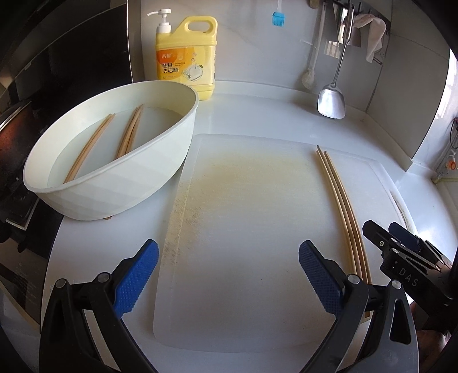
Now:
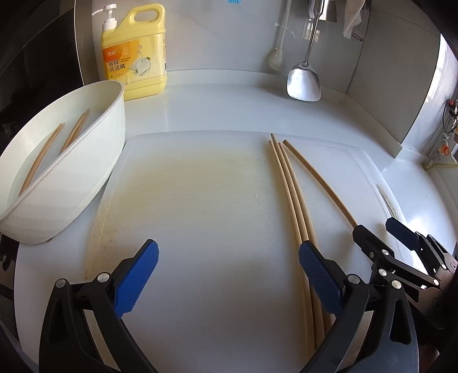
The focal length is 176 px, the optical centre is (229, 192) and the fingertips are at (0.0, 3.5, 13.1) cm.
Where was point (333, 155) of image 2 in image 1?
[358, 166]
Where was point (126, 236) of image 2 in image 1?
[211, 213]
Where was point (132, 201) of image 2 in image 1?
[213, 187]
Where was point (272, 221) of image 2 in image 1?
[324, 220]
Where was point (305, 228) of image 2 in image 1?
[350, 227]
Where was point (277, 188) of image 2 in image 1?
[326, 192]
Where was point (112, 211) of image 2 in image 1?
[192, 192]
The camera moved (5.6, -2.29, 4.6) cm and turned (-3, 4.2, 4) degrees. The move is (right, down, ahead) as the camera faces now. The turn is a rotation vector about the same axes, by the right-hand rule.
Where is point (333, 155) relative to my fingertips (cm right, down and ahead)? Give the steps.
Match in image 1: (358, 166)
Lens distortion: too large to triangulate
Depth by eye ≈ 21.7 cm
Right of the camera ≈ 15.1 cm
Down from the camera ≈ -5.2 cm
Offset = (right, down, depth) - fingertips = (15.1, -5.2, 21.7) - (0.0, 3.5, 13.1) = (15.1, -8.7, 8.6) cm
Would closing now pinch that exact spot? no
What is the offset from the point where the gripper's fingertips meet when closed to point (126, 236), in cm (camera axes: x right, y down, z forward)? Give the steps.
Match in image 1: (211, 213)
Lens distortion: too large to triangulate
Depth by eye ≈ 12.4 cm
Right of the camera ≈ -8.5 cm
Down from the camera ≈ 3.6 cm
Offset = (right, down, depth) - fingertips = (-8.5, 3.6, 12.4) - (0.0, 3.5, 13.1) = (-8.5, 0.1, -0.7) cm
Would closing now pinch that exact spot? no
